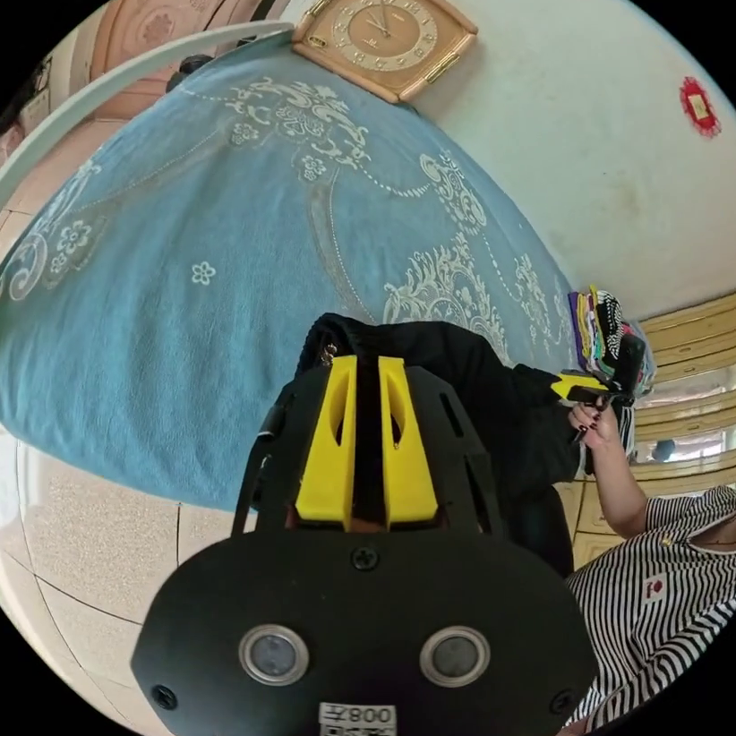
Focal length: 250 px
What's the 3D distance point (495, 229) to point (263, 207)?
about 65.0 centimeters
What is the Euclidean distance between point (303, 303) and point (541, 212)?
about 115.5 centimeters
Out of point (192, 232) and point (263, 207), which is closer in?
point (192, 232)
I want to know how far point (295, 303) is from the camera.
about 25.3 centimeters
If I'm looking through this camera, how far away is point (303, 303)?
about 25.8 centimeters
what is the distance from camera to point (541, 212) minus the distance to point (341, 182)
about 48.9 centimeters
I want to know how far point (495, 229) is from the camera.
about 61.3 centimeters
